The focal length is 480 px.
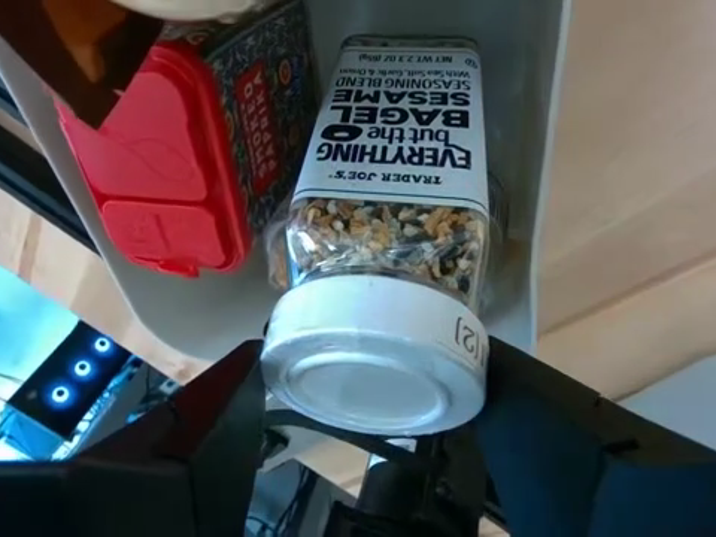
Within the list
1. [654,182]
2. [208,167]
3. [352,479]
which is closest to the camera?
[208,167]

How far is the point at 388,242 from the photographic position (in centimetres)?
9.8

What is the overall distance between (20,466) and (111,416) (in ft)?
4.45

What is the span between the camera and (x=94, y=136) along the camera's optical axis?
0.12 m

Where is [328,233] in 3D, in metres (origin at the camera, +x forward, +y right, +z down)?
(0.100, -0.006, -0.007)

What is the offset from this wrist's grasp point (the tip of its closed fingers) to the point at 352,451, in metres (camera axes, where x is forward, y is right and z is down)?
(0.251, -0.006, 0.117)

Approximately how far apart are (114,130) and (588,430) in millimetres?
120

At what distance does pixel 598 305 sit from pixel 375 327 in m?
0.17

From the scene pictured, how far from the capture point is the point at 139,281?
6.71 inches

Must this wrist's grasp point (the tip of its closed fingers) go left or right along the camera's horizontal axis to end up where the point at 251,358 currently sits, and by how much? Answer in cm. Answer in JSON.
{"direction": "left", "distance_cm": 2.2}

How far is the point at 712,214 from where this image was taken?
18.1 centimetres

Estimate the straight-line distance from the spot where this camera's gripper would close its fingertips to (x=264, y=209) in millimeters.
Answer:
61

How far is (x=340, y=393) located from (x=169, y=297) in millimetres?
108

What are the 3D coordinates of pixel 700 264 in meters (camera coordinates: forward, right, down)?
(0.195, 0.131, -0.001)

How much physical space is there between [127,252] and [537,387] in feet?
0.40

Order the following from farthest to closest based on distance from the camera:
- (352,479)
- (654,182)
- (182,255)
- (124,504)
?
(352,479)
(654,182)
(182,255)
(124,504)

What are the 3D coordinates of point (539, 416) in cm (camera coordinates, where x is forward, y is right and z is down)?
(7.7, 2.8, 2.3)

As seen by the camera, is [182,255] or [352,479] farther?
[352,479]

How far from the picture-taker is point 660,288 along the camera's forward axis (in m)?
0.21

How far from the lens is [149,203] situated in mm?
131

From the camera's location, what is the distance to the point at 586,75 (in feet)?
0.53

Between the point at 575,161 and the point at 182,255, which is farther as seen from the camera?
the point at 575,161

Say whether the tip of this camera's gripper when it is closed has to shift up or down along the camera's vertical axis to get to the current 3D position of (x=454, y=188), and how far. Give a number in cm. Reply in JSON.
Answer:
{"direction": "up", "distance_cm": 3.7}

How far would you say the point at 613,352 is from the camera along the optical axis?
0.767 ft

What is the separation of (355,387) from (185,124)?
0.238 ft

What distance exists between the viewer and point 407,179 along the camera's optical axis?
0.11 m

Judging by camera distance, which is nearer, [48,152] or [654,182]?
[48,152]
